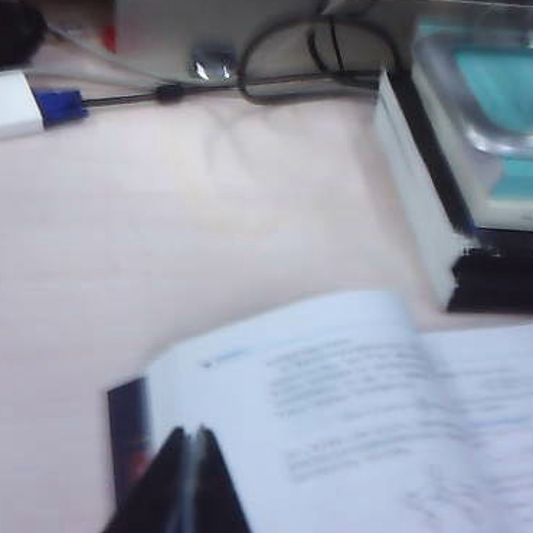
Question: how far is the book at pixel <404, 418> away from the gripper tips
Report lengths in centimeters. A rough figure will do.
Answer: Approximately 24 cm.

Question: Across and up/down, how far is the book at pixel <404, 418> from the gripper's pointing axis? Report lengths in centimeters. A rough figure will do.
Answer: Right 8 cm, then down 16 cm.

